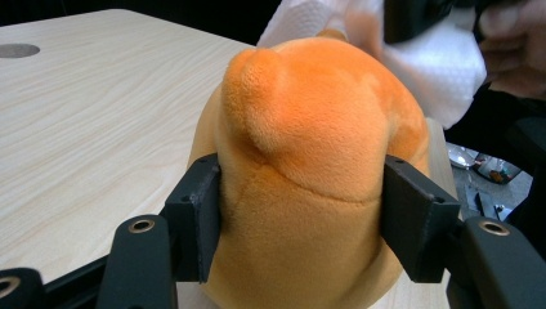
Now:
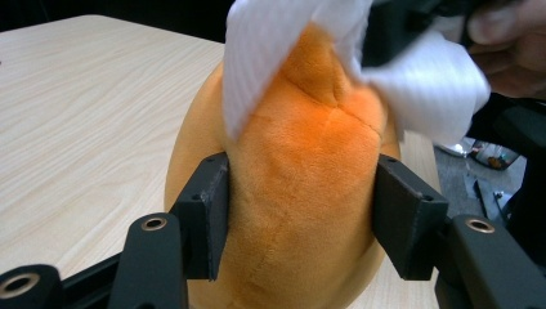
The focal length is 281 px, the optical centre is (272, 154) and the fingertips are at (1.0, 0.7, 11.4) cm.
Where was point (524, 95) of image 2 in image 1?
[532, 95]
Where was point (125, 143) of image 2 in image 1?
[162, 130]
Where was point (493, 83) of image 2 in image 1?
[504, 81]
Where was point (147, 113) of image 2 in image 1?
[180, 104]
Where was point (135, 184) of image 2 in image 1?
[175, 168]
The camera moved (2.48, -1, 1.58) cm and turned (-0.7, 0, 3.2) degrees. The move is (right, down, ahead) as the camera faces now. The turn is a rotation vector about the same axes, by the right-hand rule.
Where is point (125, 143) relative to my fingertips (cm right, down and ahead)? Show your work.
In image 1: (162, 130)
Lens distortion: small
With the camera's turn undone = (162, 130) rotated by (0.7, 0, -3.2) degrees = (161, 133)
Parallax in x = 161 - 125 = 36 px
Pixels from centre = 161 - 272 = -111 px
Depth = (focal length * move right - pixels from centre * move ahead) / parallax = (281 * 2.48 - (-111) * 1.58) / 36 = (696.88 - (-175.38)) / 36 = 872.26 / 36 = 24.2 cm
Right of the camera = (x - centre x) * depth / focal length = (125 - 272) * 24.2 / 281 = -12.7 cm
Down from the camera = (y - centre y) * depth / focal length = (143 - 154) * 24.2 / 281 = -0.9 cm
From the fingertips = (right, down, depth) - fingertips = (-12.7, -0.9, 24.2) - (1.0, 0.7, 11.4) = (-13.7, -1.6, 12.8) cm
Between the fingers? no
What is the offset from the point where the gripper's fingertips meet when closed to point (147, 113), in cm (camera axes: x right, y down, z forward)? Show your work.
In image 1: (180, 104)
Lens distortion: small
With the camera's turn undone = (180, 104) rotated by (0.7, 0, -3.2) degrees = (177, 106)
Parallax in x = 177 - 147 = 30 px
Pixels from centre = 177 - 272 = -95 px
Depth = (focal length * move right - pixels from centre * move ahead) / parallax = (281 * 2.48 - (-95) * 1.58) / 30 = (696.88 - (-150.1)) / 30 = 846.98 / 30 = 28.2 cm
Right of the camera: about -12.7 cm
Down from the camera: about -4.1 cm
From the fingertips = (right, down, depth) - fingertips = (-12.7, -4.1, 28.2) - (1.0, 0.7, 11.4) = (-13.7, -4.8, 16.8) cm
Between the fingers? no
